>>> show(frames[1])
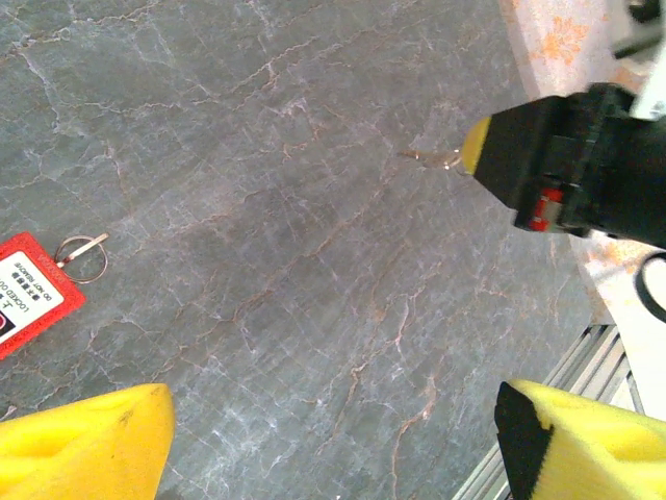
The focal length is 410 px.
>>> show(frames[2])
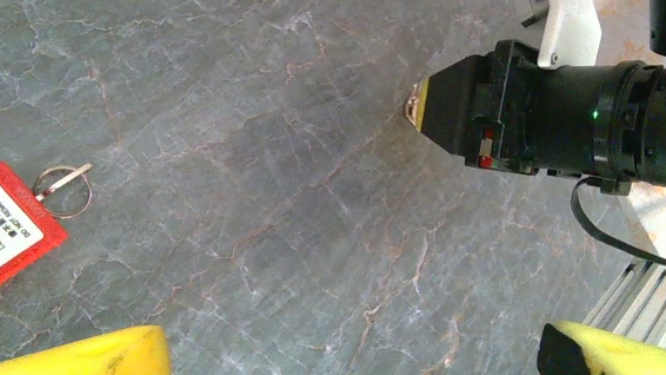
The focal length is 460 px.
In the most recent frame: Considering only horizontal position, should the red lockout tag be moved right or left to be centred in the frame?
right
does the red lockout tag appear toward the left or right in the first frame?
left
